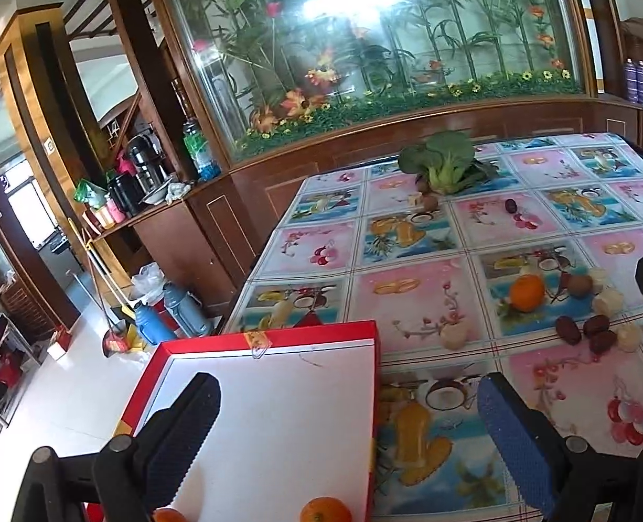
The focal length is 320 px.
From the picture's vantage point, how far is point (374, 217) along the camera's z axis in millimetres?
490

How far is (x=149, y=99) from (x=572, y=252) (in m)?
1.625

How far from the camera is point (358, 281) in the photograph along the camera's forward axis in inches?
14.67

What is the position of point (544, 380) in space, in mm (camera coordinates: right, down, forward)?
(168, 88, 189)

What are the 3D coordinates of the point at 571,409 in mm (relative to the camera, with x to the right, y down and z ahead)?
(177, 103, 160)

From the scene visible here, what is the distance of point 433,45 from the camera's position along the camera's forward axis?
41.29 inches

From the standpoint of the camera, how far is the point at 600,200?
1.099 ft

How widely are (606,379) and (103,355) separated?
8.389 ft

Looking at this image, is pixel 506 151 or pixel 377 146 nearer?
pixel 506 151

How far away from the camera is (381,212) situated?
49.6 cm

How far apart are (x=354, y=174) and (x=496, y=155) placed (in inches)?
11.60

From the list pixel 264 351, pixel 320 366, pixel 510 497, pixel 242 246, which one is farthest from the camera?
pixel 242 246

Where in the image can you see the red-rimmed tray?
[269,337]

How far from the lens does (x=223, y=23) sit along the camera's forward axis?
1.079m

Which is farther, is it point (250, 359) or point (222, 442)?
point (250, 359)

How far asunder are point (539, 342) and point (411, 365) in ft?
0.372

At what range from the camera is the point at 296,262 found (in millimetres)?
447

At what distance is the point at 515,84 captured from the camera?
103.9 centimetres
